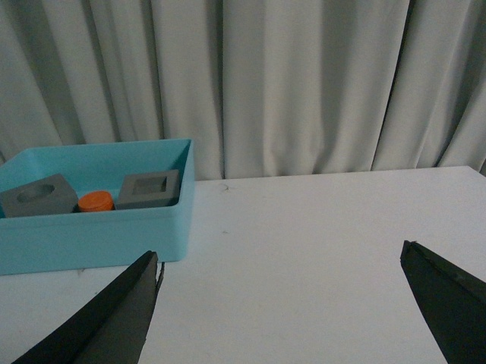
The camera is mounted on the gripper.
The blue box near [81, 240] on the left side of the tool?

Yes

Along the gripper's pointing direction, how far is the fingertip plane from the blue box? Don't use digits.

Twenty-three centimetres

